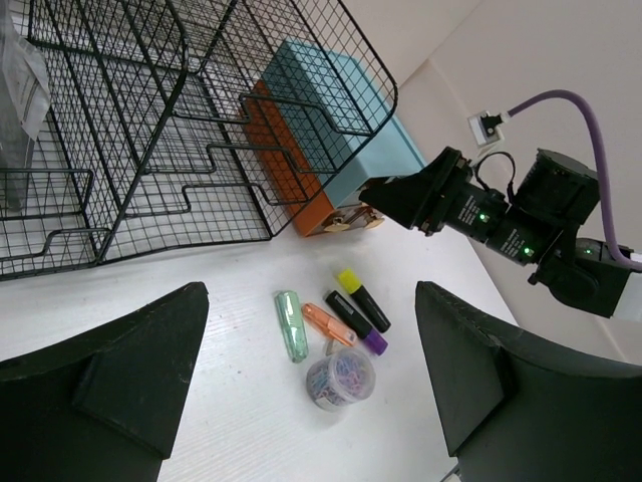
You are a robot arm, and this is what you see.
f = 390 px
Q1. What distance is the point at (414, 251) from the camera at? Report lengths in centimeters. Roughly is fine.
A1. 73 cm

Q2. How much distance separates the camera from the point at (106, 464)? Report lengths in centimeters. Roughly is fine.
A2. 8 cm

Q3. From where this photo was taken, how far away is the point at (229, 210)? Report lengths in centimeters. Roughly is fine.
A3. 51 cm

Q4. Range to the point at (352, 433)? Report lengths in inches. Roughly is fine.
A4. 18 in

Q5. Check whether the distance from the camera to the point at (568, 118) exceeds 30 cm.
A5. yep

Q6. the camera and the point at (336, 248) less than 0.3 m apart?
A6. nope

